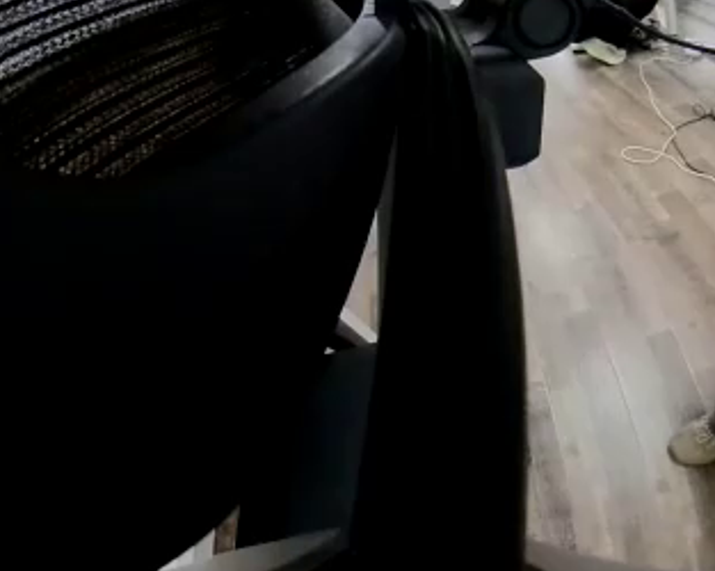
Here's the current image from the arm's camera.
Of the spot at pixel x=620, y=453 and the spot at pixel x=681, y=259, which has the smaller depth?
spot at pixel x=620, y=453
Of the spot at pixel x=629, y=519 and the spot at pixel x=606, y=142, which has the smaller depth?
spot at pixel x=629, y=519
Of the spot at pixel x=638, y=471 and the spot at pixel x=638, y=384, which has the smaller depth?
spot at pixel x=638, y=471
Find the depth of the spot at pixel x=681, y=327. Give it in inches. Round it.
30
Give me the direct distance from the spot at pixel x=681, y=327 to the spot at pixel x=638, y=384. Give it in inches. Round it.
9
